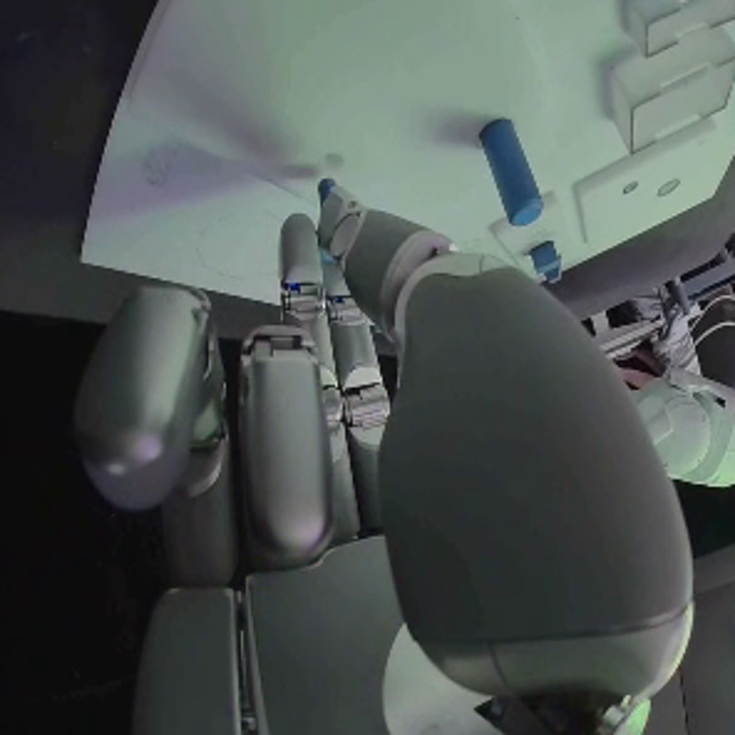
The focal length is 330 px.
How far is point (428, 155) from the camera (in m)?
0.16
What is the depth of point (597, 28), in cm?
10.8
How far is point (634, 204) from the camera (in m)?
0.25
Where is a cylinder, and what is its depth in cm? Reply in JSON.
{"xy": [510, 165], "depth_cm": 13.2}
